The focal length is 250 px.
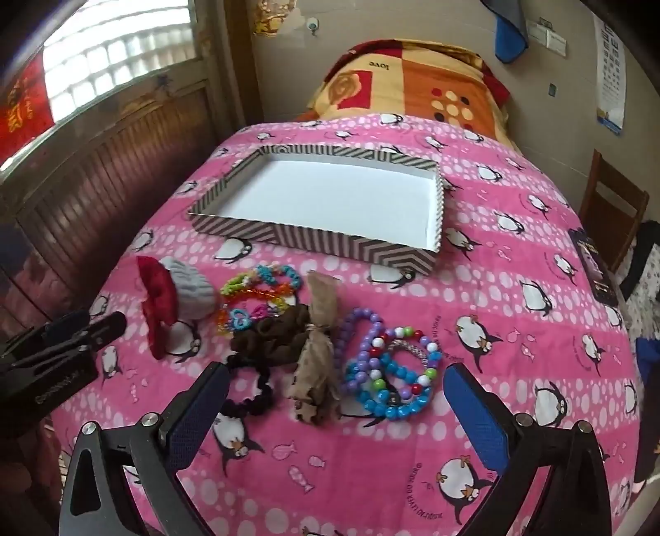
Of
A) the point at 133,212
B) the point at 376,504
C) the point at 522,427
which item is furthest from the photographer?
the point at 133,212

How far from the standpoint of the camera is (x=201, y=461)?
15.9 centimetres

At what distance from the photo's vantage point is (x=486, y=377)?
0.19 m

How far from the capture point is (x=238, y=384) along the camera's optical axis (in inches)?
8.00

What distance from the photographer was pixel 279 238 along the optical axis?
0.939 feet

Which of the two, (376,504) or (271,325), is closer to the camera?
(376,504)

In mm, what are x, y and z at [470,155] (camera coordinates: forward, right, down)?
(408, 282, -278)

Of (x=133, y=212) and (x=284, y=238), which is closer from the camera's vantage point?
(x=284, y=238)

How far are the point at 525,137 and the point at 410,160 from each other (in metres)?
0.65

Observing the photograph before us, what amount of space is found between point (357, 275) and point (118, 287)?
1.123 feet

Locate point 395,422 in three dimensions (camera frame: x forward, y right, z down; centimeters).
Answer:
(17.8, 5.0, 10.3)

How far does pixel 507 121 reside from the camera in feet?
1.73

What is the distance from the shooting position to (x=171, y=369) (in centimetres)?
21.2

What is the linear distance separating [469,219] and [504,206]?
0.10 m

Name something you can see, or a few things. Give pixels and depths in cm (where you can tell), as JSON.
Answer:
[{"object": "dark booklet", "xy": [594, 268]}, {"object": "red bow", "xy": [159, 297], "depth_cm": 18.8}, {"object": "leopard ribbon", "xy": [313, 351], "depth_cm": 18.5}, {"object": "striped shallow box", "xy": [231, 225], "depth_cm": 29.1}, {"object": "grey scrunchie", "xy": [192, 289], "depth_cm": 22.3}, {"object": "patterned orange pillow", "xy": [416, 78]}]

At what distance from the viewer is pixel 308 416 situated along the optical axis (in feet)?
0.58

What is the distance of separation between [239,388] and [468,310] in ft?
0.76

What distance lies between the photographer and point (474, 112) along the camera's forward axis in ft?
1.48
